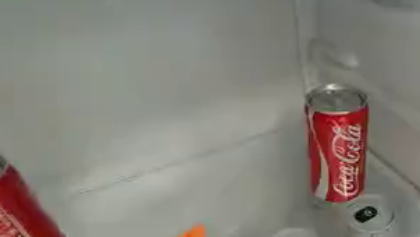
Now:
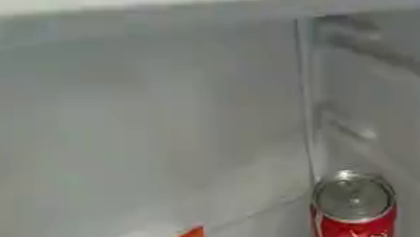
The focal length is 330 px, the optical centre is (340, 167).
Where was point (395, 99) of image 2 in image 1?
[370, 28]
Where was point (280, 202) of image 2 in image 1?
[280, 126]
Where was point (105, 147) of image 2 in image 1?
[139, 71]
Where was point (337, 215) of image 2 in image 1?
[324, 110]
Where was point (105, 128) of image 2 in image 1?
[138, 56]
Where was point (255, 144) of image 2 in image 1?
[258, 74]
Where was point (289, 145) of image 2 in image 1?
[286, 76]
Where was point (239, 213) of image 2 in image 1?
[247, 133]
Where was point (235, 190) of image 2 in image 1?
[243, 113]
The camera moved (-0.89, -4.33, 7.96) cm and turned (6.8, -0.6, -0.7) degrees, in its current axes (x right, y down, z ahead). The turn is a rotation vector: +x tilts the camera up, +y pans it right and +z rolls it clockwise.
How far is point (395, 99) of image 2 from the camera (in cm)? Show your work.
Same point in image 1: (370, 28)
Lens distortion: small
With the camera's turn undone = (370, 28) rotated by (-6.8, 0.6, 0.7) degrees = (374, 72)
Parallax in y = 72 - 99 = -27 px
Pixels from centre = 72 - 167 = -95 px
Depth = (focal length * move down - pixels from centre * move ahead) / parallax = (330 * (-4.33) - (-95) * 7.96) / (-27) = (-1428.9 - (-756.2)) / (-27) = -672.7 / (-27) = 24.9 cm
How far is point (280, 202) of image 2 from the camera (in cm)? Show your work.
Same point in image 1: (280, 126)
Lens distortion: small
With the camera's turn undone = (280, 126) rotated by (-6.8, 0.6, 0.7) degrees = (284, 165)
Parallax in y = 165 - 202 = -37 px
Pixels from centre = 165 - 167 = -2 px
Depth = (focal length * move down - pixels from centre * move ahead) / parallax = (330 * (-4.33) - (-2) * 7.96) / (-37) = (-1428.9 - (-15.92)) / (-37) = -1412.98 / (-37) = 38.2 cm
